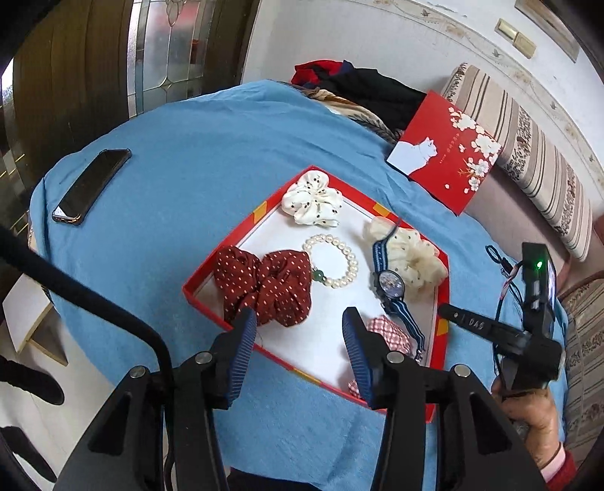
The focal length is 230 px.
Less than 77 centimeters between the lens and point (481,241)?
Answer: yes
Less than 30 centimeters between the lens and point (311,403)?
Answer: yes
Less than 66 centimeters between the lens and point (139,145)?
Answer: yes
